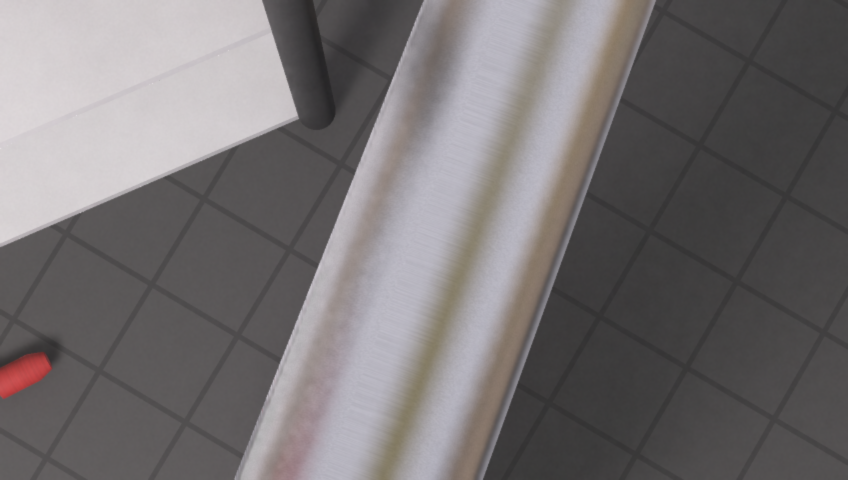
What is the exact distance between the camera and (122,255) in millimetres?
1033

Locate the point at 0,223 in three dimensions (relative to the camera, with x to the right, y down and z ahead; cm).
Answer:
(-18.9, -0.7, 102.5)

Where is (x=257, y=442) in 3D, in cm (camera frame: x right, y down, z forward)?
(-4.8, 5.9, 66.4)

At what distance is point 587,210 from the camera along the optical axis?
3.399 feet

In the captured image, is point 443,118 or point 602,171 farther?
point 602,171

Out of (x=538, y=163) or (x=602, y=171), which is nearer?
(x=538, y=163)

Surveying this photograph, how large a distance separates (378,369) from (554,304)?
38.4 cm

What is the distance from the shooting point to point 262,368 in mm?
1028

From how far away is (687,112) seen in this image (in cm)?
104.1

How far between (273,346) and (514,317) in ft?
1.21

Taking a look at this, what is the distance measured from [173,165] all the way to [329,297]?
37.0cm

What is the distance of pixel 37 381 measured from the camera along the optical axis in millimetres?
1019

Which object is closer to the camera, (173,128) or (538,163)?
(538,163)

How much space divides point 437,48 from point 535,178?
0.167ft

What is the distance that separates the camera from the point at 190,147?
3.376ft

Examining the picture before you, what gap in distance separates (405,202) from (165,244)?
378 mm

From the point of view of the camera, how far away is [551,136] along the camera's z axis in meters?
0.68

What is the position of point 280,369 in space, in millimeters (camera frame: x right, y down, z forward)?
(-43, 38, 680)

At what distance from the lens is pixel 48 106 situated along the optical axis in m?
0.83

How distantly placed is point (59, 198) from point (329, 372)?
0.40 m

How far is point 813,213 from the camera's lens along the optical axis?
103.6cm
